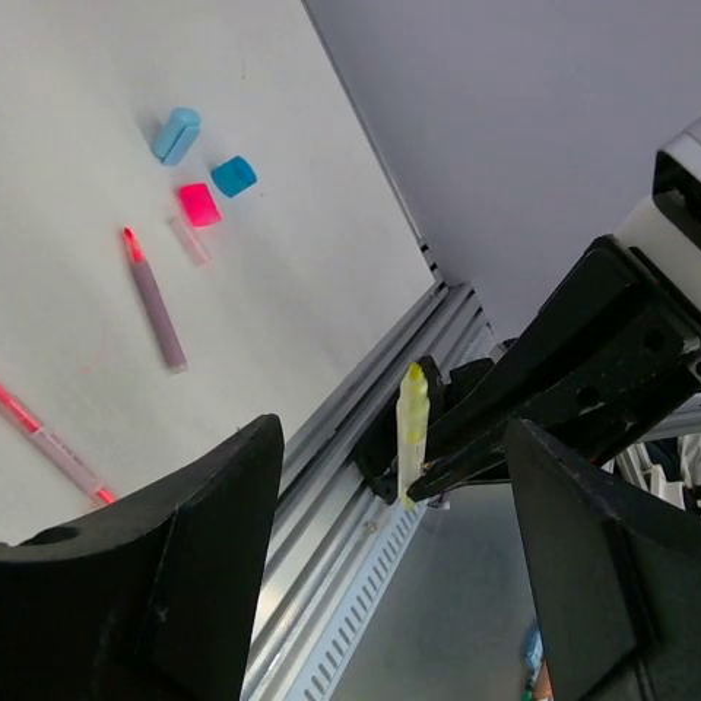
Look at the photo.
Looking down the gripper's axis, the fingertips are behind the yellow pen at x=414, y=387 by 30 mm.
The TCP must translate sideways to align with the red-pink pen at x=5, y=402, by 213 mm to the left.
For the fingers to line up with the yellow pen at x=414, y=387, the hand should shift 5 mm to the right.
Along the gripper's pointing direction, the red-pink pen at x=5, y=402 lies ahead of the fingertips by 93 mm.
